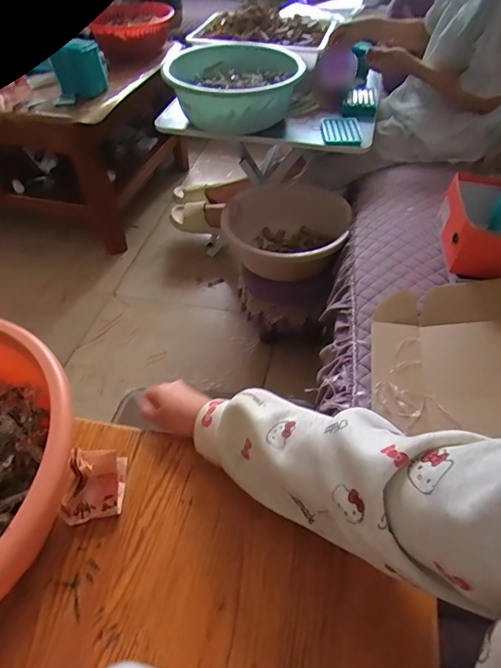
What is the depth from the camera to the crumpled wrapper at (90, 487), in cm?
48.4
